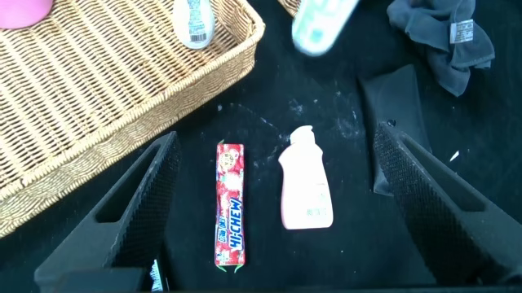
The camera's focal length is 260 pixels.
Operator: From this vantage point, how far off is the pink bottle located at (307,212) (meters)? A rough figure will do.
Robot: 0.27 m
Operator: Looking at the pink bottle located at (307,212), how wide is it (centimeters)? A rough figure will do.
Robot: 5 cm
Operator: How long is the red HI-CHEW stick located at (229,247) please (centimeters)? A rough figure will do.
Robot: 12 cm
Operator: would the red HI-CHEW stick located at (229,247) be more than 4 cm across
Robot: nope
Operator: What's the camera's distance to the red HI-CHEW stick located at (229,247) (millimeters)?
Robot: 261 mm
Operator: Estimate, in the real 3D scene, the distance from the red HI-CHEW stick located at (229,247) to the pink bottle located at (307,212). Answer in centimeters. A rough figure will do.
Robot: 9 cm
